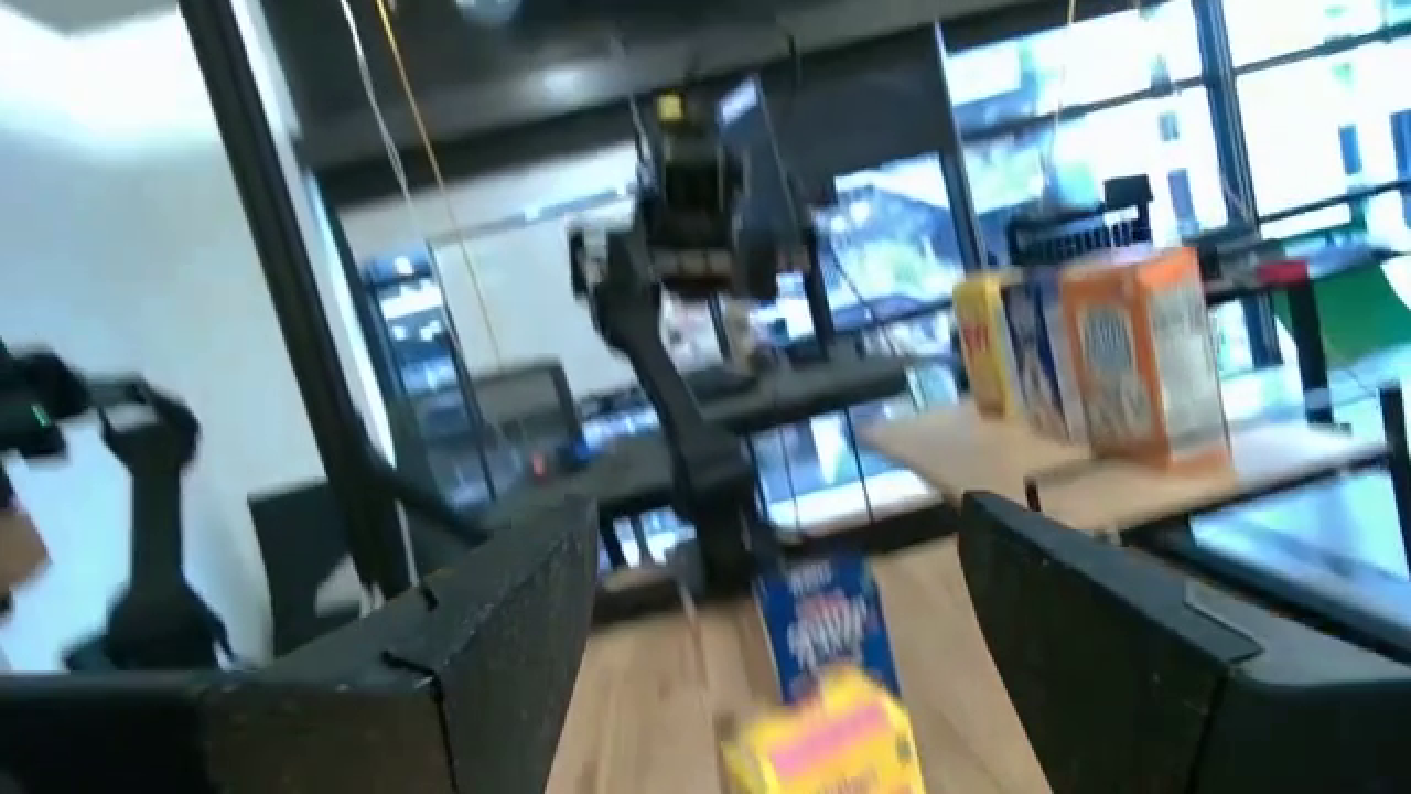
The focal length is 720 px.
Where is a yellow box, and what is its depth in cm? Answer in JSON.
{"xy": [830, 746], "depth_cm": 28.8}
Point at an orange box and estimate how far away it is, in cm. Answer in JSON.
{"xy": [1134, 294], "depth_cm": 39.7}
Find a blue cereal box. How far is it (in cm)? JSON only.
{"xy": [821, 605], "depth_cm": 44.5}
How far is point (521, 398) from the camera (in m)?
1.846
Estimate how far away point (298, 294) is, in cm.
72.5
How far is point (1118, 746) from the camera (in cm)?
7.1
